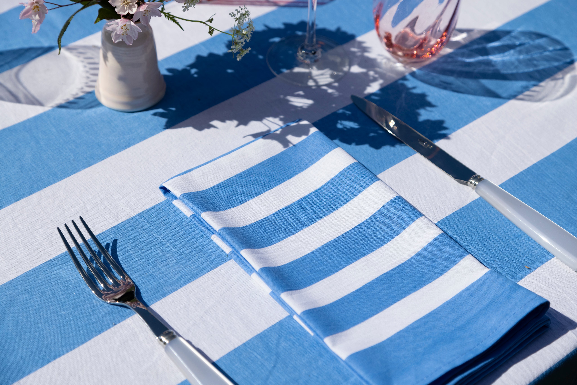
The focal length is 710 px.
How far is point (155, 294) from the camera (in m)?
0.446
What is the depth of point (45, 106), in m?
0.561
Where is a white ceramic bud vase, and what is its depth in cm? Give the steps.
Pixel: (130, 73)
Endpoints: (128, 111), (138, 22)
Apparent size = √((138 − 128)² + (111 − 22)²) = 90 px
Real size ≈ 6.8 cm
Depth = focal length × real size / apparent size = 710 × 6.8 / 90 = 53.6 cm
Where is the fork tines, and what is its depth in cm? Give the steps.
Pixel: (96, 273)
Endpoints: (64, 223), (114, 288)
Apparent size = √((114 − 64)² + (288 − 223)²) = 82 px
Real size ≈ 5.1 cm
Depth = focal length × real size / apparent size = 710 × 5.1 / 82 = 44.2 cm
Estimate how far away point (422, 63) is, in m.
0.626
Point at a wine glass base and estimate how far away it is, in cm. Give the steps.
Pixel: (305, 70)
Endpoints: (266, 57), (349, 66)
Apparent size = √((349 − 266)² + (66 − 57)²) = 83 px
Real size ≈ 7.2 cm
Depth = focal length × real size / apparent size = 710 × 7.2 / 83 = 61.6 cm
